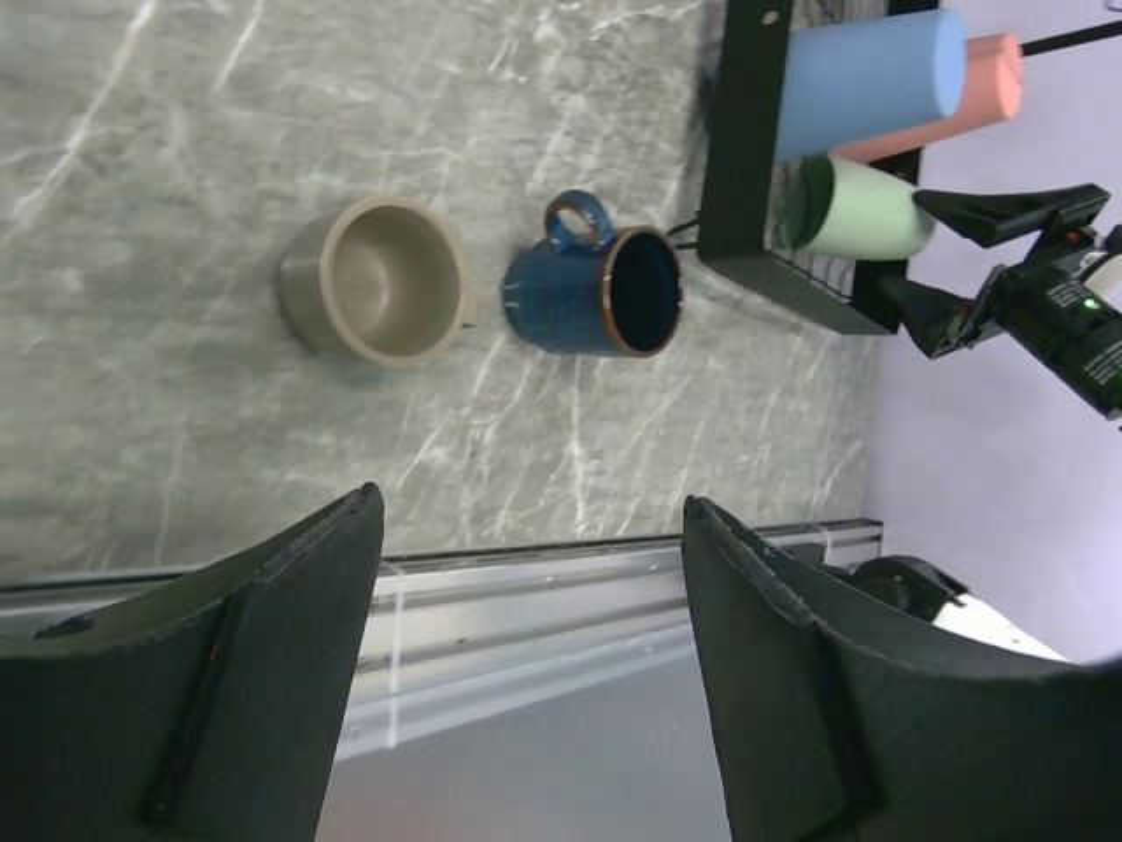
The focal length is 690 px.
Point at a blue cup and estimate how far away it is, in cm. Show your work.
Pixel: (863, 79)
Edge pixels: (782, 97), (967, 68)
Size in pixels = sqrt((967 - 782)^2 + (97 - 68)^2) = 187 px
Physical size: about 10.9 cm
Depth = focal length * physical size / size in pixels = 690 * 10.9 / 187 = 40.2 cm
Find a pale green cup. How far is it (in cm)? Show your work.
Pixel: (854, 211)
Edge pixels: (788, 197), (933, 229)
Size in pixels = sqrt((933 - 788)^2 + (229 - 197)^2) = 148 px
Physical size: about 12.2 cm
Depth = focal length * physical size / size in pixels = 690 * 12.2 / 148 = 56.9 cm
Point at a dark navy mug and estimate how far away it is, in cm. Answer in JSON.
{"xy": [598, 293], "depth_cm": 31.7}
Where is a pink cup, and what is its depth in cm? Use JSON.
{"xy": [991, 97], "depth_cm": 49.7}
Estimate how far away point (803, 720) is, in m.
0.07
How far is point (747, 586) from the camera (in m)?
0.10
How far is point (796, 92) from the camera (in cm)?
43.4
